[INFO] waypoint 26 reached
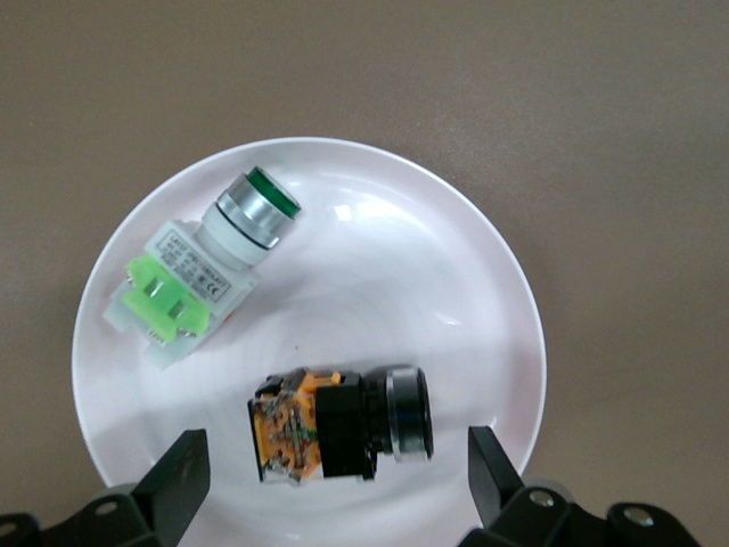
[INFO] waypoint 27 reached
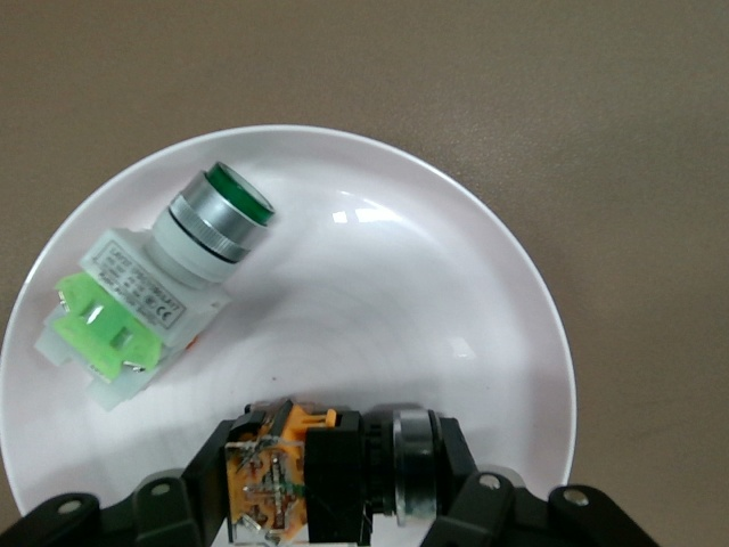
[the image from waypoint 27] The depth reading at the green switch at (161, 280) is 4.9 inches.
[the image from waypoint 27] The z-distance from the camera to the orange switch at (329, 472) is 5.1 inches.
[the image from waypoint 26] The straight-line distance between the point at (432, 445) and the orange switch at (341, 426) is 1.5 inches.
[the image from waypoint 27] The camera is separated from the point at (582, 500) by 3.9 inches.
